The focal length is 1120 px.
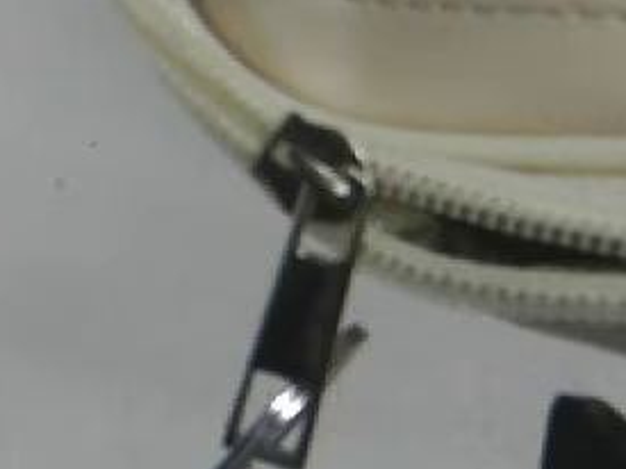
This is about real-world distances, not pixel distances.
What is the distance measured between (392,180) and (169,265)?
172mm

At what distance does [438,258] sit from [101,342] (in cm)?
18.3

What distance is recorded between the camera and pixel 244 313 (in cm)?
27.6

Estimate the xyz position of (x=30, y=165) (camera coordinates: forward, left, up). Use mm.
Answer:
(290, 74, 18)

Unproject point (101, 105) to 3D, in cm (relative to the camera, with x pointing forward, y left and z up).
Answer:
(28.6, 5.5, 3.3)

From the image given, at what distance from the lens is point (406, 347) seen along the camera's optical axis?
267 mm

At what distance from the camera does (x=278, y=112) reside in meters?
0.116

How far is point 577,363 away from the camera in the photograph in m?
0.258

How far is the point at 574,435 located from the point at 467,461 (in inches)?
6.22

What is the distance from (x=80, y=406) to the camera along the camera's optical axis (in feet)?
0.937

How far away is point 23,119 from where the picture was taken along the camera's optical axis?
291 mm

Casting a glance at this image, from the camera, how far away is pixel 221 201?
10.94 inches

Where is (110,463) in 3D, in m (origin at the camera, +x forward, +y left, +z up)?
(0.283, 0.051, -0.058)

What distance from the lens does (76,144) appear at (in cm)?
28.7

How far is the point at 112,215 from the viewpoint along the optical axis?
28.4 cm
